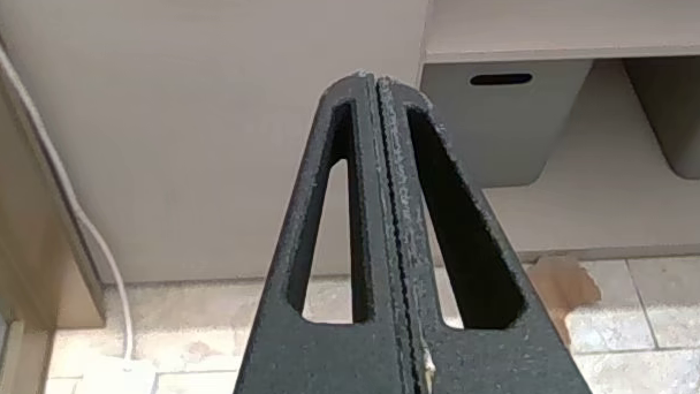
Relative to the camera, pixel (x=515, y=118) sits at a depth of 1.03 m.
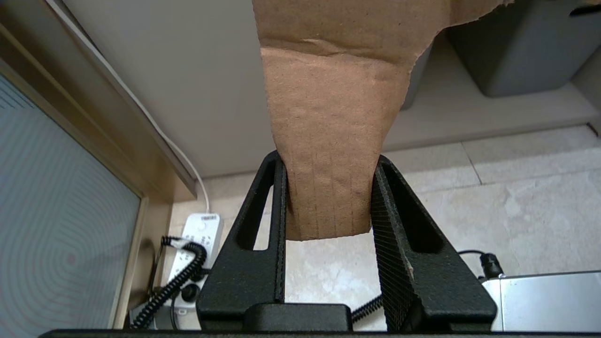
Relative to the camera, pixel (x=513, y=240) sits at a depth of 0.72 m.
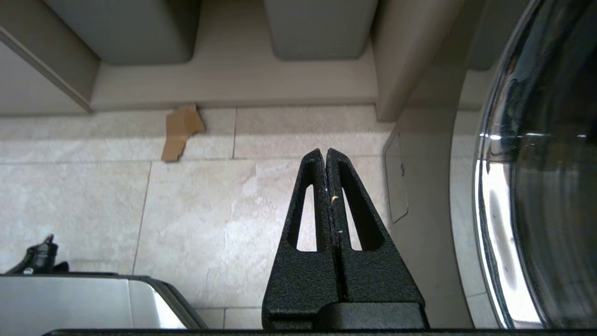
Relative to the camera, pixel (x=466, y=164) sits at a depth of 0.34 m.
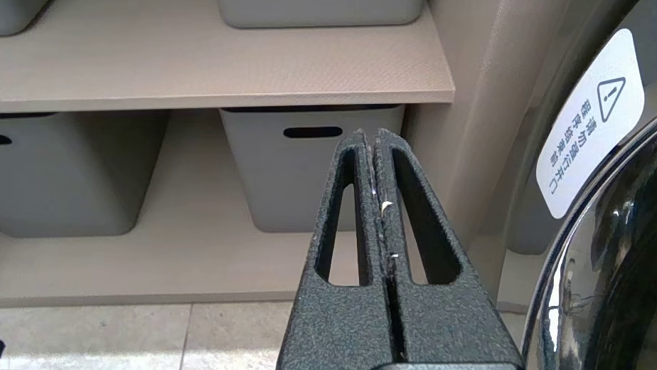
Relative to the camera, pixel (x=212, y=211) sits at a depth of 0.86 m.
